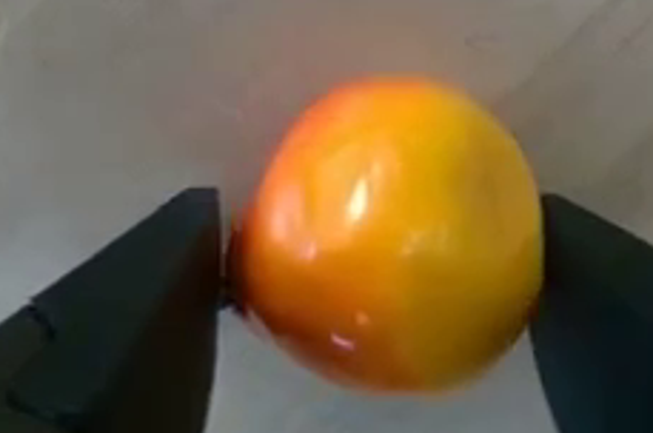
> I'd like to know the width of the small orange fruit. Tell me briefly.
Looks like 29 mm.
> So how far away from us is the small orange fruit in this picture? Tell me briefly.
The camera is 83 mm from the small orange fruit.
